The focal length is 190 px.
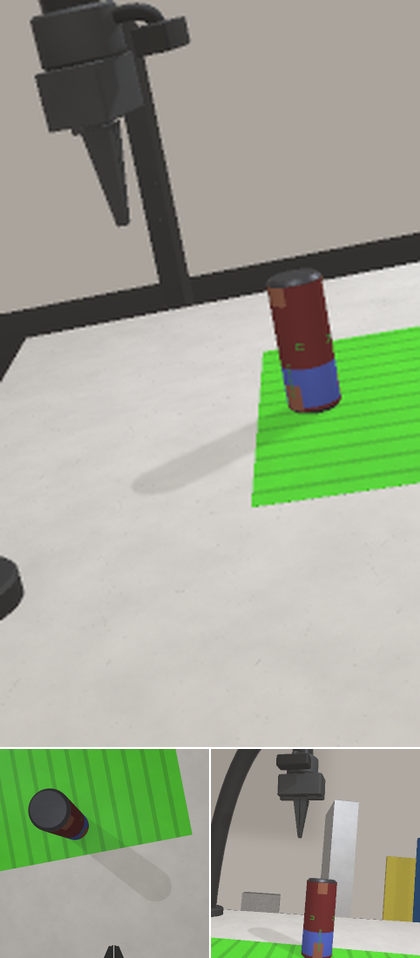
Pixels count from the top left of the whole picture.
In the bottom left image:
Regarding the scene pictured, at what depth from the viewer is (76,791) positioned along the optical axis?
14.20 inches

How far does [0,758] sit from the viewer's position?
375 mm

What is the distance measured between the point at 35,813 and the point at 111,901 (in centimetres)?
21.0

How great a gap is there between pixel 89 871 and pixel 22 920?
0.162 metres

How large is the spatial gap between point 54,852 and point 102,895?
0.123 m

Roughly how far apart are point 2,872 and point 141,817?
11.36 inches

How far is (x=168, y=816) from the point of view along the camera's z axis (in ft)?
1.131

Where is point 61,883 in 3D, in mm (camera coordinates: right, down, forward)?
(-81, 58, 362)

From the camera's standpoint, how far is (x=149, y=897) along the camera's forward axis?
0.347m

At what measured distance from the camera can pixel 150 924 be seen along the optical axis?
34.6 centimetres

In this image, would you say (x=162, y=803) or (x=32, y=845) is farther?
(x=32, y=845)

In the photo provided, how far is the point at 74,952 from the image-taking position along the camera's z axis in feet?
1.178

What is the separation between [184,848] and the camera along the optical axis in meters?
0.342

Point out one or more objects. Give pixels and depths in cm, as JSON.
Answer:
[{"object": "can", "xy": [57, 815], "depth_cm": 22.6}]

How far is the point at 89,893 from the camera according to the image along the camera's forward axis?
357 millimetres

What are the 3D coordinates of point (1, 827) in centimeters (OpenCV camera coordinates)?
(-20.0, -5.1, 37.4)

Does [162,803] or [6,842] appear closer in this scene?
[162,803]
